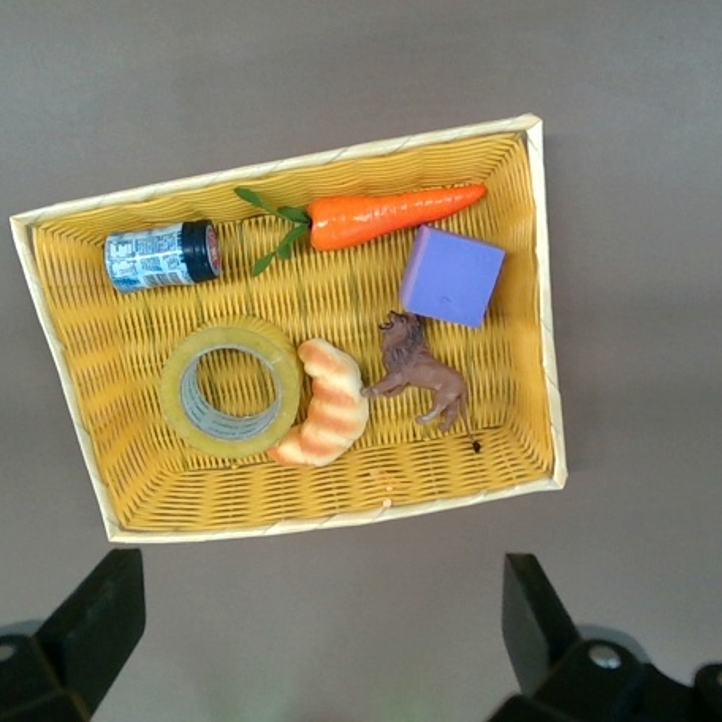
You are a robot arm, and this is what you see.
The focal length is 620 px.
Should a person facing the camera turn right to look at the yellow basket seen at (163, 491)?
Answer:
yes
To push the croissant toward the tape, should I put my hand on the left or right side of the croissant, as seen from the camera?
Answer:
right
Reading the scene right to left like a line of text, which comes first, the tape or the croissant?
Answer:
the croissant
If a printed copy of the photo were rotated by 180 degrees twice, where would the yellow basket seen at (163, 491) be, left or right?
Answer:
left
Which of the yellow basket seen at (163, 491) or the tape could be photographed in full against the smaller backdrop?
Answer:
the tape
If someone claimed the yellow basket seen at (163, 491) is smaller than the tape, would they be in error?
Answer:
yes
